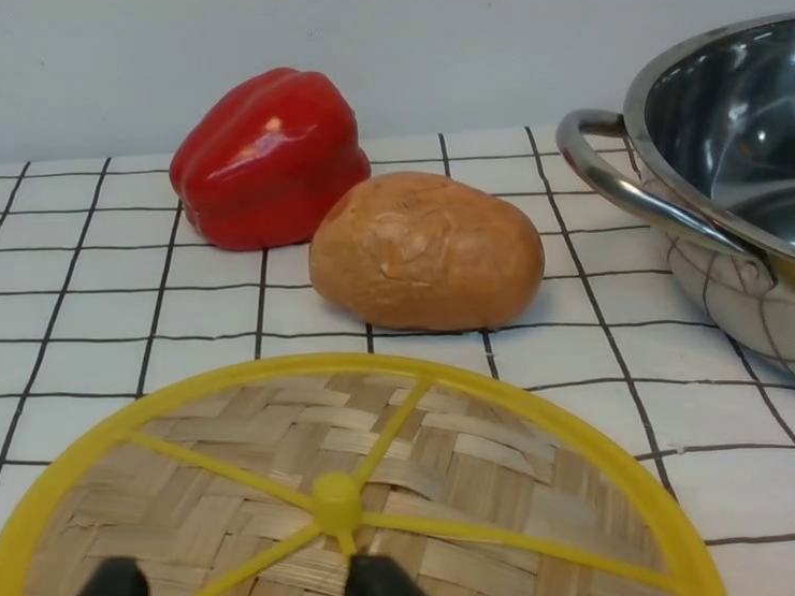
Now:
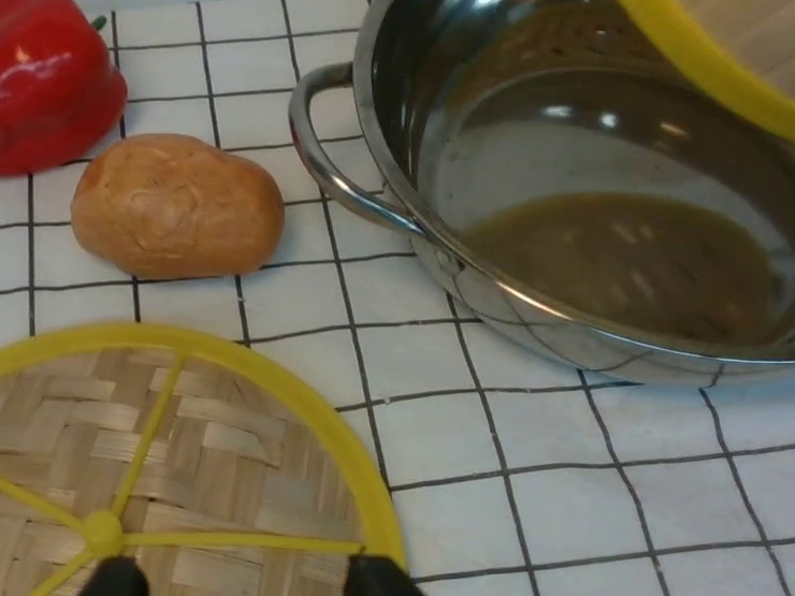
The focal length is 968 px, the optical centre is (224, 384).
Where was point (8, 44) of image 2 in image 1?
[260, 113]
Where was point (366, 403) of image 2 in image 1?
[653, 453]
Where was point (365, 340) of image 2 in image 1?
[646, 394]
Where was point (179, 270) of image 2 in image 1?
[425, 307]
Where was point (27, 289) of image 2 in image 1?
[254, 334]
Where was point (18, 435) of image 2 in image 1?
[240, 431]
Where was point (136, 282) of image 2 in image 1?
[370, 335]
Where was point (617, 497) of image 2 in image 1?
out of view
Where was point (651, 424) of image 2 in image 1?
out of view
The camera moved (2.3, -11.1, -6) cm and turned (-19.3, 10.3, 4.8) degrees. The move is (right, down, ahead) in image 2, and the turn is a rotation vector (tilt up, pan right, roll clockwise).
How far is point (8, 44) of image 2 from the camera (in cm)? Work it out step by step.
Match in image 1: (260, 113)
Lens distortion: small
Corrected for the turn = (260, 113) rotated by (19.3, -10.3, -4.8) degrees = (31, -294)
Disparity in y = -294 - 44 = -338 px
Pixels from centre = -294 - 384 = -678 px
Depth = (focal length * move down - pixels from centre * move ahead) / disparity = (968 * (-11.1) - (-678) * (-6)) / (-338) = (-10744.8 - 4068) / (-338) = -14812.8 / (-338) = 43.8 cm
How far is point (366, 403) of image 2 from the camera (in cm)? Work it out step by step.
Match in image 1: (653, 453)
Lens distortion: small
Corrected for the turn = (653, 453) rotated by (19.3, -10.3, -4.8) degrees = (460, 97)
Disparity in y = 97 - 403 = -306 px
Pixels from centre = 97 - 384 = -287 px
Depth = (focal length * move down - pixels from centre * move ahead) / disparity = (968 * (-11.1) - (-287) * (-6)) / (-306) = (-10744.8 - 1722) / (-306) = -12466.8 / (-306) = 40.7 cm
